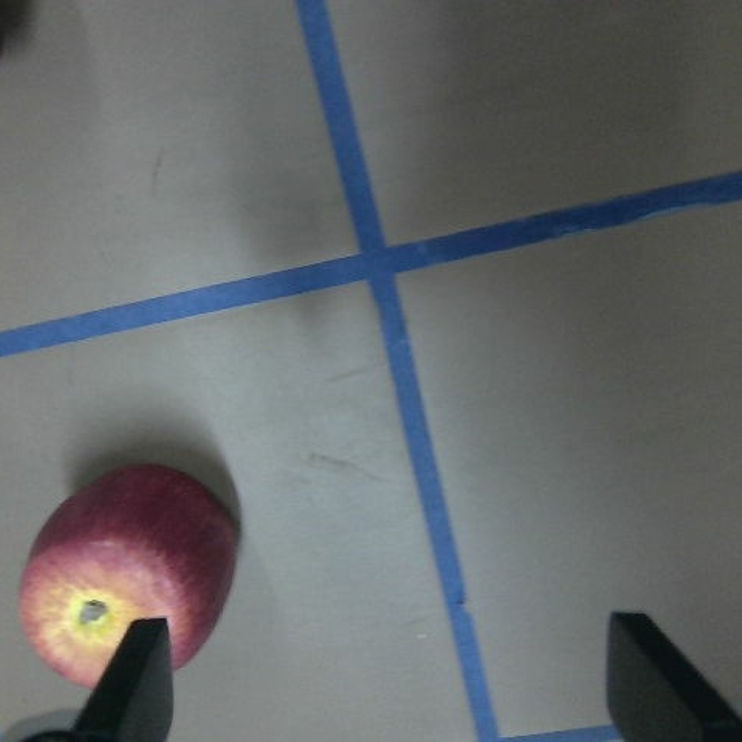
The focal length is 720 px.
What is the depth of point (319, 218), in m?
0.265
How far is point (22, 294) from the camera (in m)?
0.281
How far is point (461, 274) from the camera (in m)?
0.269
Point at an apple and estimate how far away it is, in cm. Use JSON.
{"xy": [141, 544], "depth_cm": 26.2}
